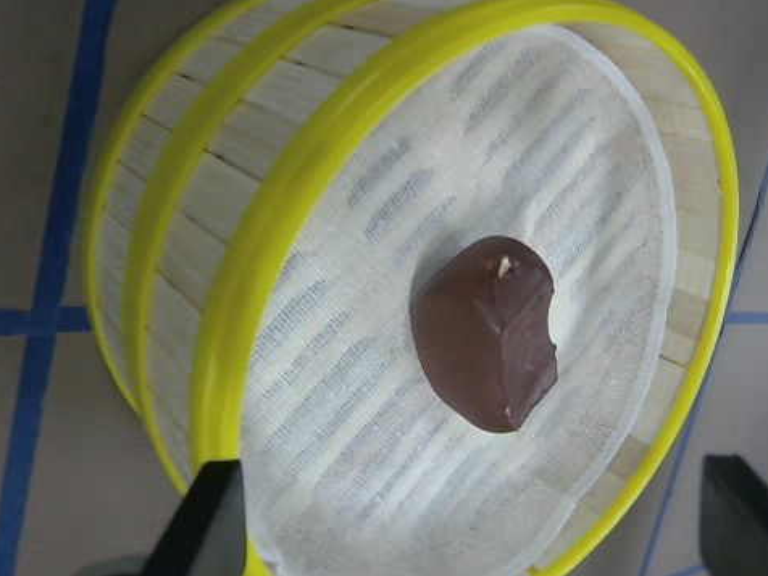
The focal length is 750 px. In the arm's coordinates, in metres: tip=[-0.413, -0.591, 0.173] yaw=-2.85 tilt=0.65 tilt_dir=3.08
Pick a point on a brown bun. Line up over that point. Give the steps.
Brown bun: at (486, 338)
Going straight down, the gripper lands at: (287, 327)
Offset right in the image ≈ 0.056 m
Offset up in the image ≈ -0.011 m
Image right, in the arm's axes = (cos(yaw), sin(yaw)) = (cos(-2.85), sin(-2.85)) = (-0.958, -0.287)
Image up, in the arm's axes = (-sin(yaw), cos(yaw)) = (0.287, -0.958)
Move = offset right * image right + offset up * image up = 0.056 * (-0.958, -0.287) + (-0.011) * (0.287, -0.958) = (-0.057, -0.006) m
Target = tip + move = (-0.413, -0.591) + (-0.057, -0.006) = (-0.470, -0.597) m
Length of the move = sqrt((-0.057)^2 + (-0.006)^2) = 0.057 m
Lined up already (within 0.02 m)? 0.057 >= 0.02, so no
